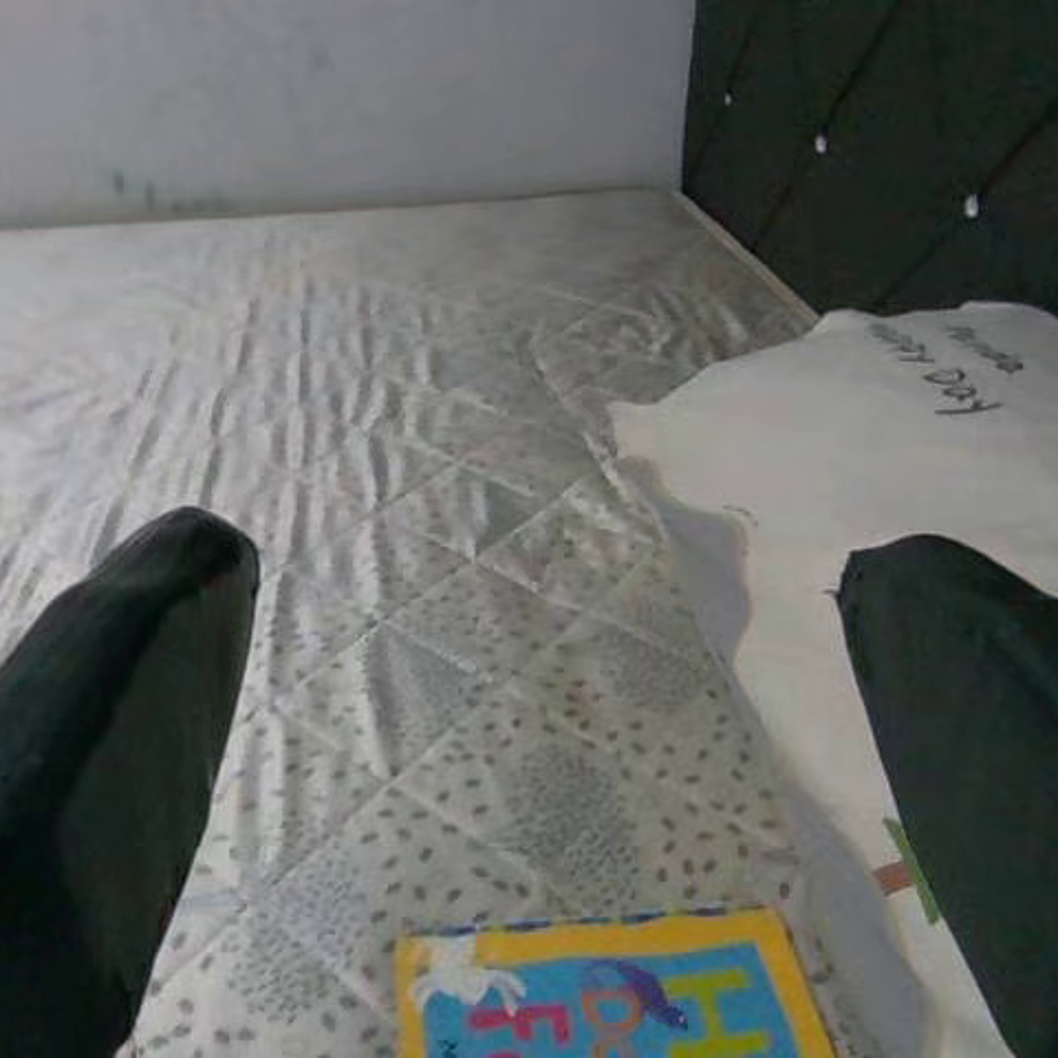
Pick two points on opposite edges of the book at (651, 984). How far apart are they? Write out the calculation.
Real span ≈ 19.2 cm
Edges: (397, 984), (805, 984)
Span in the image = 805 − 397 = 408 px
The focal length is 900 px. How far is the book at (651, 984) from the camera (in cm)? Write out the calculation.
Distance from the camera = focal length × real span ÷ span in the image = 900 × 19.2 ÷ 408 = 42.4 cm
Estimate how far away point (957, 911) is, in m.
0.08
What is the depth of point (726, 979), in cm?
42.3
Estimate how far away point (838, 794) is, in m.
0.41
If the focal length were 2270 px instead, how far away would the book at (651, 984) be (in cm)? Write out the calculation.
Distance from the camera = focal length × real span ÷ span in the image = 2270 × 19.2 ÷ 408 = 106.8 cm
